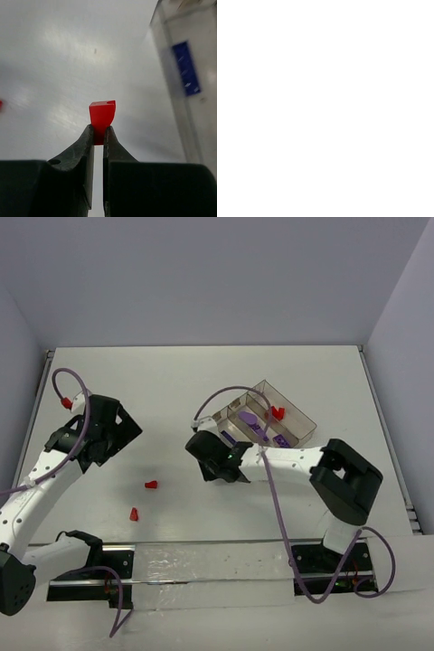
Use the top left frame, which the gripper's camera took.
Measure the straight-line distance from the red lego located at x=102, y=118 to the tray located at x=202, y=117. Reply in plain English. Around 157 mm, point to point.
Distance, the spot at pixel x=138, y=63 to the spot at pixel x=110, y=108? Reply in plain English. Looks like 116 mm.
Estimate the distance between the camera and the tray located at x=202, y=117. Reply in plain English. Roughly 229 mm from the viewpoint.
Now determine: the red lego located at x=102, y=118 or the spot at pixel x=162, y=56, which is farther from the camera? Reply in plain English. The spot at pixel x=162, y=56, I'd say.
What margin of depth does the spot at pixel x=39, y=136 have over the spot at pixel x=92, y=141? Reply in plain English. Close to 134 mm.
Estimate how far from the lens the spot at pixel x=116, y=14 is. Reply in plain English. The depth is 223 mm.
